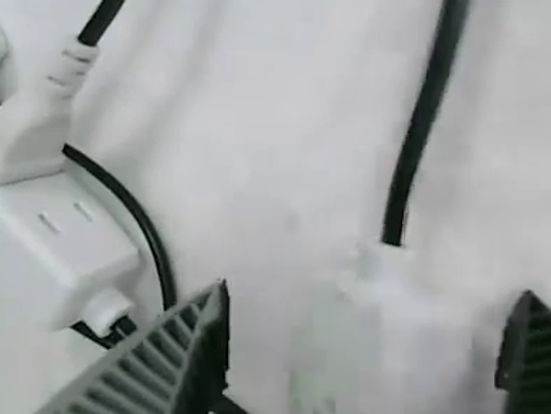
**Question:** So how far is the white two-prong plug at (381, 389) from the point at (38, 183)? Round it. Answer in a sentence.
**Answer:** The direct distance between the white two-prong plug at (381, 389) and the point at (38, 183) works out to 0.10 m.

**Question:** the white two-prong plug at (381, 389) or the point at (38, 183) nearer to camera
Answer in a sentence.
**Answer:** For the white two-prong plug at (381, 389) versus the point at (38, 183), closer to the camera is the white two-prong plug at (381, 389).

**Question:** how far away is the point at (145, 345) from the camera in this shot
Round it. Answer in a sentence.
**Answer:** The camera's distance to the point at (145, 345) comes out to 0.11 m.

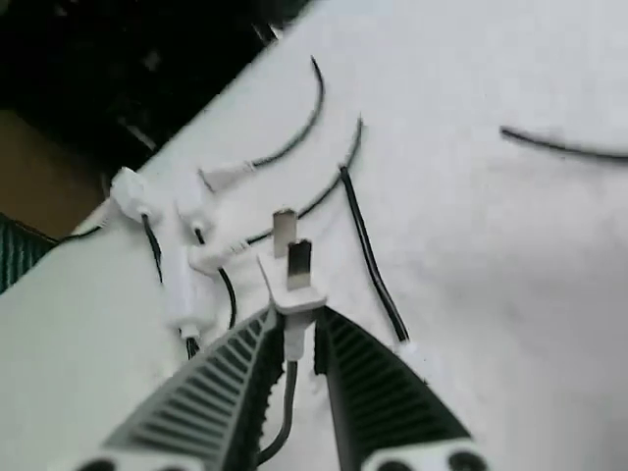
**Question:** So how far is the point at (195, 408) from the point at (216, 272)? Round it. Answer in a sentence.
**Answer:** The direct distance between the point at (195, 408) and the point at (216, 272) works out to 0.21 m.

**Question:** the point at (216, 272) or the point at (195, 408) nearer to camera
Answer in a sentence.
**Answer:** For the point at (216, 272) versus the point at (195, 408), closer to the camera is the point at (195, 408).

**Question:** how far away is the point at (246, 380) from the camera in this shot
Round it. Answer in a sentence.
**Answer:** The camera's distance to the point at (246, 380) comes out to 0.10 m.

